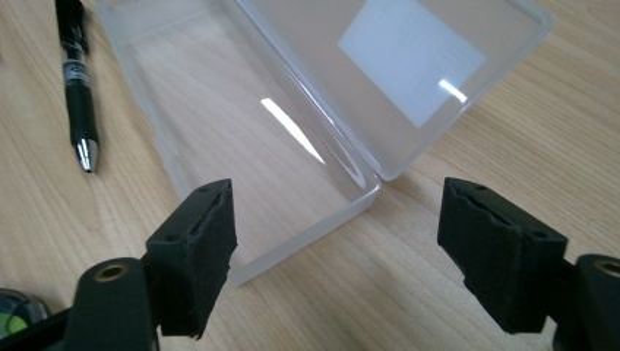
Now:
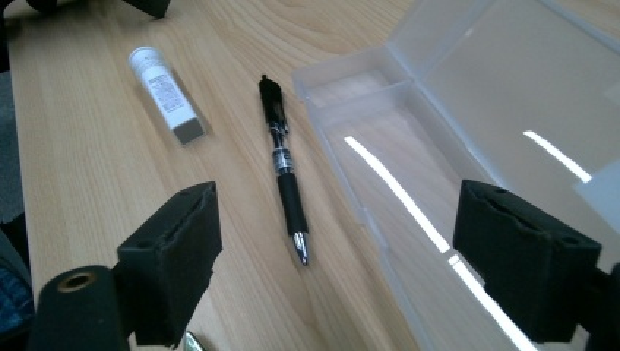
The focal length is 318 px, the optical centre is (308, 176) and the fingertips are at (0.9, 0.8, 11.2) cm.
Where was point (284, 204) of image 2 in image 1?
[69, 113]
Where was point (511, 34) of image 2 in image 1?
out of view
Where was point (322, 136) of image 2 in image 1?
[120, 44]
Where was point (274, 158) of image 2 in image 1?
[64, 71]
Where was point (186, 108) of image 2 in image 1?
out of view
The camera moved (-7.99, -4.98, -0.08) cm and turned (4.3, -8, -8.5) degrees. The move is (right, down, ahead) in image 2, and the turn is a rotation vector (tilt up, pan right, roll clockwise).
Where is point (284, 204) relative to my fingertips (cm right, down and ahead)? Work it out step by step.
Same point in image 1: (69, 113)
Lens distortion: small
With the camera's turn undone = (69, 113) rotated by (-4.3, 8, 8.5) degrees = (144, 114)
Disparity in x = 144 - 284 = -140 px
Pixels from centre = 144 - 308 = -164 px
Depth = (focal length * move right - pixels from centre * move ahead) / disparity = (318 * (-7.99) - (-164) * (-0.08)) / (-140) = (-2540.82 - 13.12) / (-140) = -2553.94 / (-140) = 18.2 cm
Right of the camera = (x - centre x) * depth / focal length = (284 - 308) * 18.2 / 318 = -1.4 cm
Down from the camera = (y - centre y) * depth / focal length = (204 - 176) * 18.2 / 318 = 1.6 cm
Offset = (right, down, depth) - fingertips = (-1.4, 1.6, 18.2) - (0.9, 0.8, 11.2) = (-2.3, 0.8, 7.0) cm
Would the fingertips close on that exact spot? no
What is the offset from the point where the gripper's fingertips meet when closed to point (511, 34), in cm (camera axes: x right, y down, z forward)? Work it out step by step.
Same point in image 1: out of view, so can't triangulate
Depth by eye ~ 17.2 cm
Right of the camera ~ 11.1 cm
Down from the camera ~ -7.8 cm
Offset = (right, down, depth) - fingertips = (11.1, -7.8, 17.2) - (0.9, 0.8, 11.2) = (10.2, -8.6, 6.0) cm
Would the fingertips close on that exact spot? no
